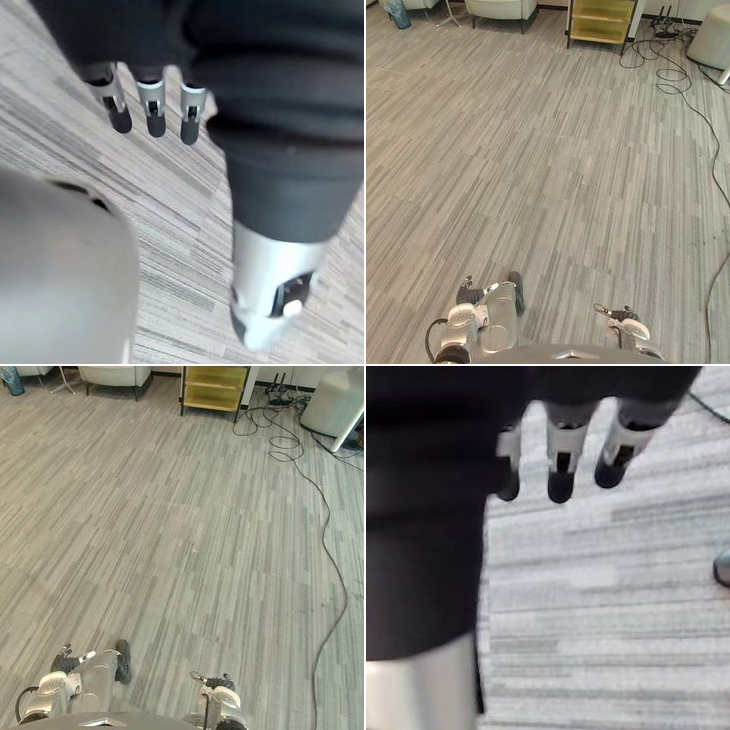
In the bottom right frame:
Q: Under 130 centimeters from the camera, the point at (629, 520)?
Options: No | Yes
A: Yes
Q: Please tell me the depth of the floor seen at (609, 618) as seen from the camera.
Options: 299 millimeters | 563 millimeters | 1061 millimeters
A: 563 millimeters
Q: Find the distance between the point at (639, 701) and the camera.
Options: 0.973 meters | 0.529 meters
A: 0.529 meters
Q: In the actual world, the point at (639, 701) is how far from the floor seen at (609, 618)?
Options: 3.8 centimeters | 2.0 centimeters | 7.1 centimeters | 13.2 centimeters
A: 13.2 centimeters
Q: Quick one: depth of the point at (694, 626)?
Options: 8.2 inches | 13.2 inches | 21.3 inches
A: 21.3 inches
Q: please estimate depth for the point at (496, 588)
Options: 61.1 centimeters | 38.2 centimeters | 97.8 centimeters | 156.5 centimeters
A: 61.1 centimeters
